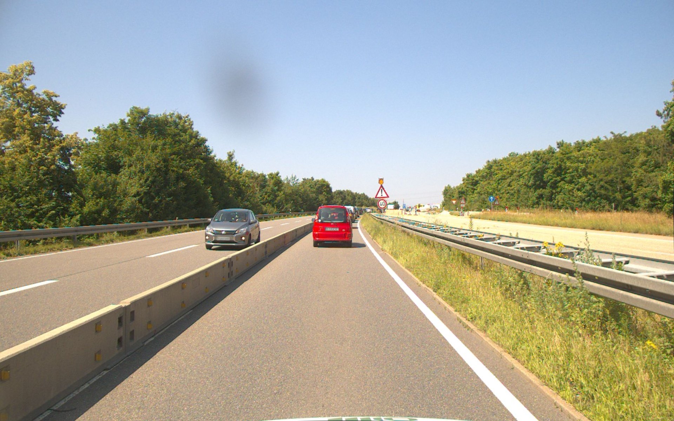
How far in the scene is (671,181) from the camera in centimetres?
3372

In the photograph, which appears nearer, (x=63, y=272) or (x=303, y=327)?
(x=303, y=327)

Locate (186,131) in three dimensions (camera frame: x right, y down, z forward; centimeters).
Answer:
(-1312, -612, 4771)

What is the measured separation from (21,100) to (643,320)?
32438mm

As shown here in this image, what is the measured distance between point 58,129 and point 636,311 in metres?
32.4

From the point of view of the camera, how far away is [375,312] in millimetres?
8459

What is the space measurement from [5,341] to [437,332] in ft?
16.8

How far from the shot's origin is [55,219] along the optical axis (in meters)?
28.2

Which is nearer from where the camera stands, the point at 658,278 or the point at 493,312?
the point at 658,278

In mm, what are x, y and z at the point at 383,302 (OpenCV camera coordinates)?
(691, 1531, 9548)

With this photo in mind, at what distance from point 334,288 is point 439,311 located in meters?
2.96

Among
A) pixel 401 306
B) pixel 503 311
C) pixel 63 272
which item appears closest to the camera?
pixel 503 311

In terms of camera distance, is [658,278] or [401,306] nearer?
[658,278]

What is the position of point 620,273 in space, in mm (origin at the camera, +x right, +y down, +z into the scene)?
(3000, 678, 6112)

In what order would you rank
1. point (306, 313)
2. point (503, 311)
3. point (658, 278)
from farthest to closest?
point (306, 313)
point (503, 311)
point (658, 278)

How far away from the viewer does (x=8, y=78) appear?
102ft

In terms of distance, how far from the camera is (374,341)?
6.71 meters

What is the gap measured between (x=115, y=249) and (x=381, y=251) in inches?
392

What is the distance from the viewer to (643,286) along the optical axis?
17.0ft

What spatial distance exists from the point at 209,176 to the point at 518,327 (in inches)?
2065

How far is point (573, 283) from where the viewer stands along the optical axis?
21.5 feet

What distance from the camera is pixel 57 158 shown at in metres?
30.4

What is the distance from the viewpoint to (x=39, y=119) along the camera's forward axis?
30.6 m
